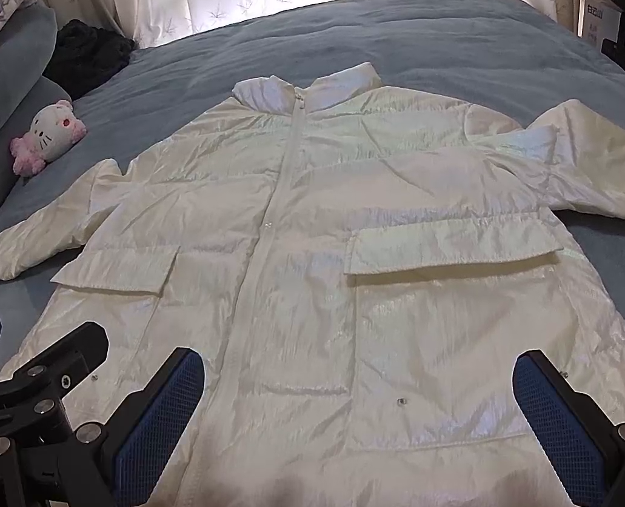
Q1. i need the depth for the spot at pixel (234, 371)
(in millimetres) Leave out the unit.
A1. 308

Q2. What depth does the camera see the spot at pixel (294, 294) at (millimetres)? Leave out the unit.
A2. 354

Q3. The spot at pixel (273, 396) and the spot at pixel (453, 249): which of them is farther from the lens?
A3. spot at pixel (453, 249)

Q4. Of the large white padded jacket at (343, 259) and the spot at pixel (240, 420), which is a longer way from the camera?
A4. large white padded jacket at (343, 259)

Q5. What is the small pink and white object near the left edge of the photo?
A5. A plush toy

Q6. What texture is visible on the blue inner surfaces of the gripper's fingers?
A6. A fine grid-like texture

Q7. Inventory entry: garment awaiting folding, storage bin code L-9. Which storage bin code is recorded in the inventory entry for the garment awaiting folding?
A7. The recorded storage bin code is L-9.

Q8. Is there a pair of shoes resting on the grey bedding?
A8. No, there are no shoes resting on the grey bedding.

